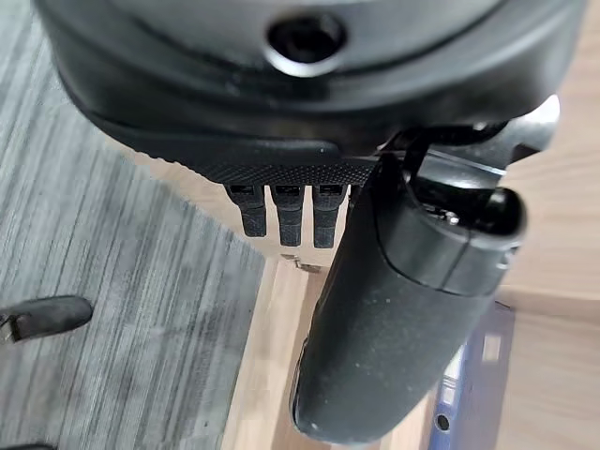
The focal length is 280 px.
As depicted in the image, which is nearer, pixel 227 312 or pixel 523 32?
pixel 523 32

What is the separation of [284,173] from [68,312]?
0.582 metres

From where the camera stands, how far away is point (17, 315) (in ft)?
1.460

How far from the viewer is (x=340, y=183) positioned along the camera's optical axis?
96 millimetres

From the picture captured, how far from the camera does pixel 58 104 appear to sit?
464 millimetres

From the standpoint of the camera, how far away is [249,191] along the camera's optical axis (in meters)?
0.123

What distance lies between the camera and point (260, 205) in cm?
14.2

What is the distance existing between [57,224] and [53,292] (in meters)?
0.113

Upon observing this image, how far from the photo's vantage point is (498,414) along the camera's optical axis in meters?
0.477

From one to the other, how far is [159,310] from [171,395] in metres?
0.187

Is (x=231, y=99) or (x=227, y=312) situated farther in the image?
(x=227, y=312)

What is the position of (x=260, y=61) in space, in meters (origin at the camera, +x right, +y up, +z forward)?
(-0.008, 0.027, 0.045)

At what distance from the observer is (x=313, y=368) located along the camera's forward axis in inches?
3.13

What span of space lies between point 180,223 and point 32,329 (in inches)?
11.14

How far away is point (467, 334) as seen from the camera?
0.216 feet

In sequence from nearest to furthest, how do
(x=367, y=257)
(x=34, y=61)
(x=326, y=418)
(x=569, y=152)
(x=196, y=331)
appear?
(x=367, y=257) < (x=326, y=418) < (x=569, y=152) < (x=34, y=61) < (x=196, y=331)

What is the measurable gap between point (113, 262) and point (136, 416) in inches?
12.34

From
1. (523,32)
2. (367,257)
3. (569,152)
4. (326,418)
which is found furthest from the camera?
(569,152)

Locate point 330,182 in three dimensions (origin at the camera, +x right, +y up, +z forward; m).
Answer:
(0.005, 0.017, 0.094)

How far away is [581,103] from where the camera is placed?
121 mm

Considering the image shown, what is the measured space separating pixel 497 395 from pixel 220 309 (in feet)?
1.824

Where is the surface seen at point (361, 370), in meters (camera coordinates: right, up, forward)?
(0.012, -0.034, 0.071)
